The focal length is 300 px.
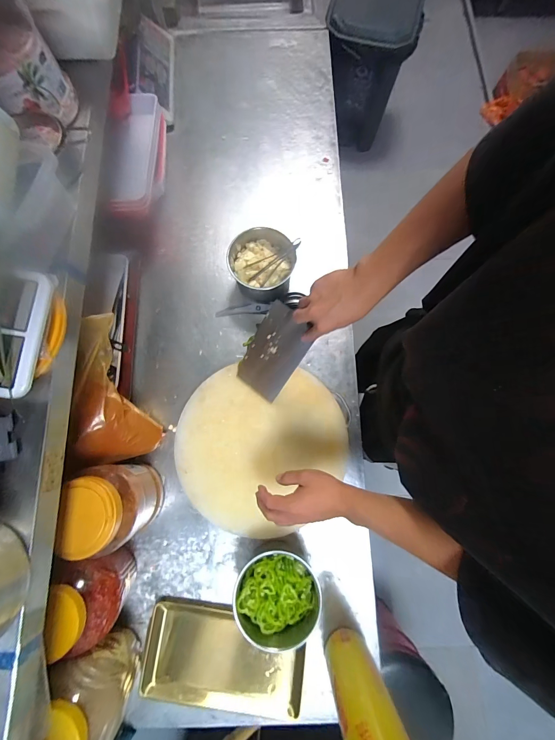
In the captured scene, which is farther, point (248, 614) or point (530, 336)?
point (248, 614)

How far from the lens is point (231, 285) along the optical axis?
0.761m

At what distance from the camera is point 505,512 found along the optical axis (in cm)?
27.0

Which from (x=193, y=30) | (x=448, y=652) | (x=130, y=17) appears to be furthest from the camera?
(x=448, y=652)

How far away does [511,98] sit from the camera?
1662 mm

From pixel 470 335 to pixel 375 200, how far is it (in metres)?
1.702

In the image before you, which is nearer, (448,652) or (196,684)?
(196,684)

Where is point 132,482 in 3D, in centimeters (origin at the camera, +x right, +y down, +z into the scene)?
(-28.5, 22.1, 60.1)

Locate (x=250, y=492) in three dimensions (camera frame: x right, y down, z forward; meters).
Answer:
(-0.057, 0.254, 0.633)

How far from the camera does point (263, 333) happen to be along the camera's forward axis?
1.966 feet

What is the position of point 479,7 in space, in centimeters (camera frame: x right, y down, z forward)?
(116.7, -210.1, 176.3)

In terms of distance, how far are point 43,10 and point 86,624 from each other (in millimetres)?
947

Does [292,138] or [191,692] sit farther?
[292,138]

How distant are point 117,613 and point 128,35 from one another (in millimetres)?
1269

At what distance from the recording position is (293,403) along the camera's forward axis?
67.0cm

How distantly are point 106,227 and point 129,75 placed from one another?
0.367 meters

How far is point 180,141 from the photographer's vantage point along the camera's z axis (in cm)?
80.4

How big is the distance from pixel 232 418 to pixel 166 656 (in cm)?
50.8

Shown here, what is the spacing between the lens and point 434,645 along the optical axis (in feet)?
4.199

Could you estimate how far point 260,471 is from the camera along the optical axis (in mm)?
640

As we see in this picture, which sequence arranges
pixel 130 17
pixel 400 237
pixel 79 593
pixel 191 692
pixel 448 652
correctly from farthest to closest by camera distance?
pixel 448 652 → pixel 130 17 → pixel 191 692 → pixel 79 593 → pixel 400 237

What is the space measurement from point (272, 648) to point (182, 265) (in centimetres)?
81.8

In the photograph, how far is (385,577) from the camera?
138.3 centimetres
